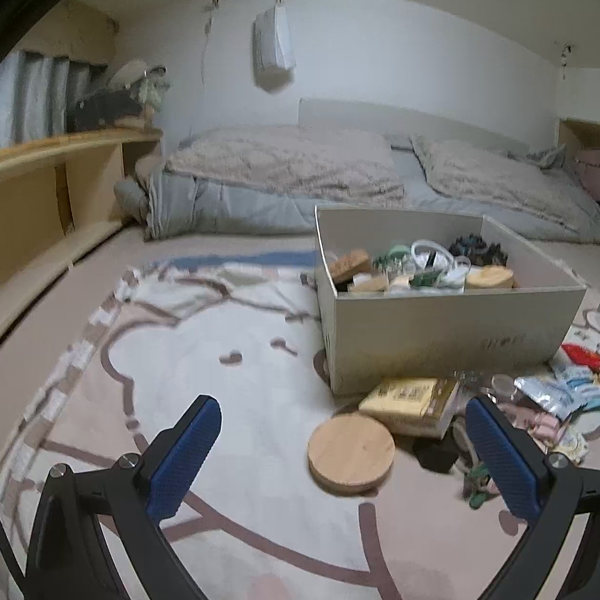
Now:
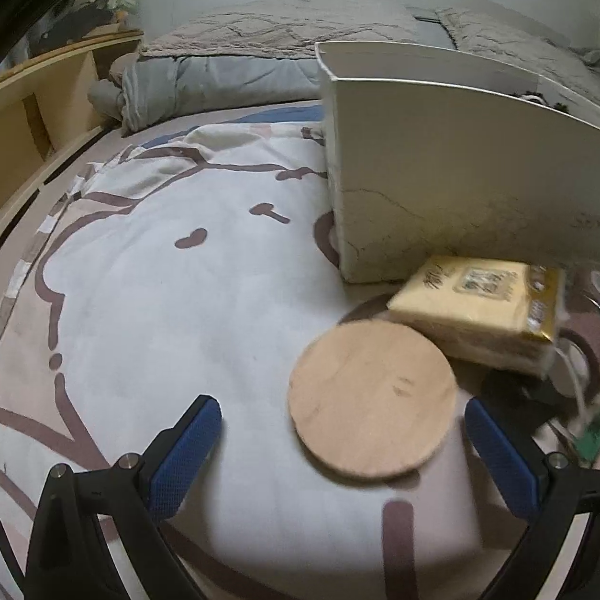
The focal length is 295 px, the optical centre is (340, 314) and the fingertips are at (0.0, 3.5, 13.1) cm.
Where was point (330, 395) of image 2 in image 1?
[329, 450]
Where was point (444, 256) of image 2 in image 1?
[391, 378]
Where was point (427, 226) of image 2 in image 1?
[382, 362]
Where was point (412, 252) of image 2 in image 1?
[374, 375]
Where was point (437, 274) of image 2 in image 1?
[385, 389]
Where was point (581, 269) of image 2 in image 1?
[485, 376]
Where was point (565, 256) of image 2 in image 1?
[477, 367]
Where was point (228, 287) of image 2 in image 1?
[264, 396]
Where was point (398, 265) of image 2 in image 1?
[365, 383]
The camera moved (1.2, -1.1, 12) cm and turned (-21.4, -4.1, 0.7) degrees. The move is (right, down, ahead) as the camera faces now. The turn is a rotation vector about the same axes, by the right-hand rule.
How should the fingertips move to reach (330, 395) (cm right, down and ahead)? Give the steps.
In image 1: (329, 450)
Lens distortion: too large to triangulate
Estimated depth ≈ 10.9 cm
Right of the camera = (x - centre x) × depth / focal length = (330 - 340) × 10.9 / 295 = -0.4 cm
Down from the camera = (y - centre y) × depth / focal length = (395 - 314) × 10.9 / 295 = 3.0 cm
From the fingertips = (right, down, depth) - fingertips = (-0.4, 3.0, 10.9) - (0.0, 3.5, 13.1) = (-0.4, -0.5, -2.2) cm
Between the fingers? yes
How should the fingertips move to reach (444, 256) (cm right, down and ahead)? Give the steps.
In image 1: (391, 378)
Lens distortion: too large to triangulate
Estimated depth ≈ 14.9 cm
Right of the camera ≈ 5.6 cm
Down from the camera ≈ -3.1 cm
From the fingertips = (right, down, depth) - fingertips = (5.6, -3.1, 14.9) - (0.0, 3.5, 13.1) = (5.6, -6.6, 1.8) cm
Between the fingers? no
